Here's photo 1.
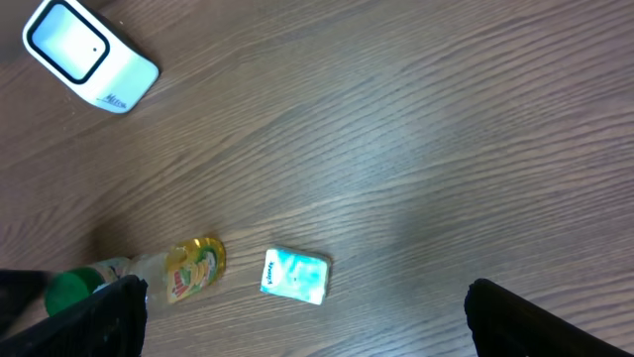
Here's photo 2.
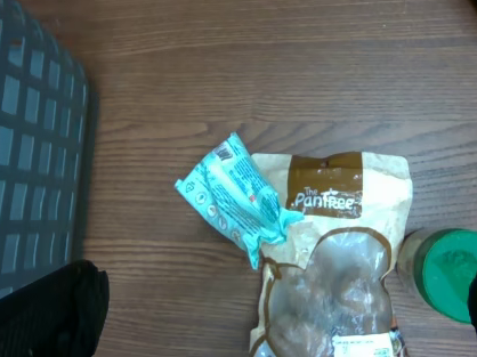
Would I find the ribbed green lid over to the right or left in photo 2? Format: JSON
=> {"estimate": "right"}
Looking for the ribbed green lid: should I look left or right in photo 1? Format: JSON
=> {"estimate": "left"}
